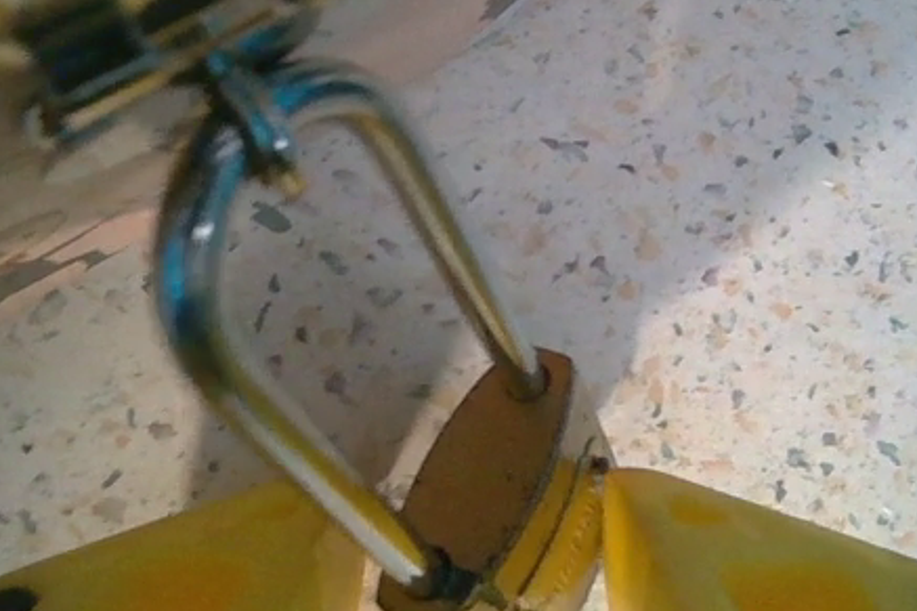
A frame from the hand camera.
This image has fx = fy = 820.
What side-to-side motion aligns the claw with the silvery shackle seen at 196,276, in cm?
left: 1.6

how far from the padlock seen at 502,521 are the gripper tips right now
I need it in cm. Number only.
1.2

